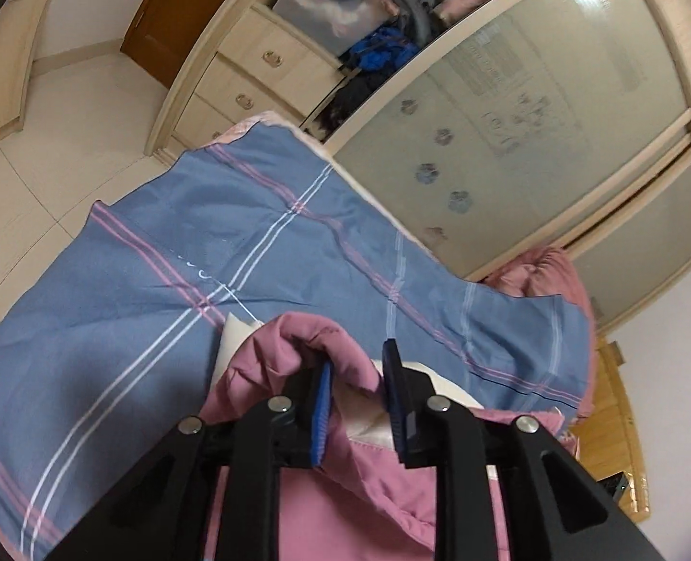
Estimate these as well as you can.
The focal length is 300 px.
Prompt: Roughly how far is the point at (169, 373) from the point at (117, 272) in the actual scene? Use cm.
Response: Best guess: 12.6 cm.

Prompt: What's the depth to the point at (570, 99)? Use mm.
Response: Roughly 594 mm from the viewpoint.

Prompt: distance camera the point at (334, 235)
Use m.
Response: The camera is 0.587 m from the point at (334, 235).

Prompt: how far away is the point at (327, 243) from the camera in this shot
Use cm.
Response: Roughly 56.1 cm from the viewpoint.

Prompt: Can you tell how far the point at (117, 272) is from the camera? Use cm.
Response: Roughly 25.2 cm.

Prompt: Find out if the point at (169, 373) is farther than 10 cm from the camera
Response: Yes

